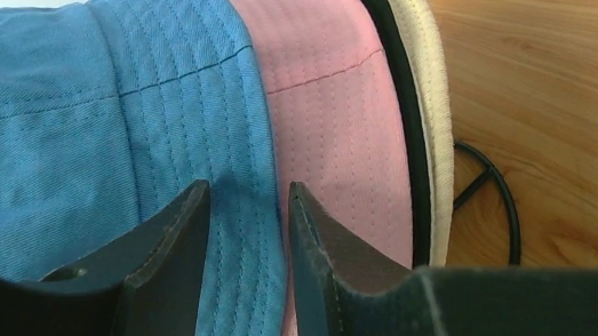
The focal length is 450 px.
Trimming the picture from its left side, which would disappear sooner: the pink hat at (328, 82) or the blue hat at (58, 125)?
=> the blue hat
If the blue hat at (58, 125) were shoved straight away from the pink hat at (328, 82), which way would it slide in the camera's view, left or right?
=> left
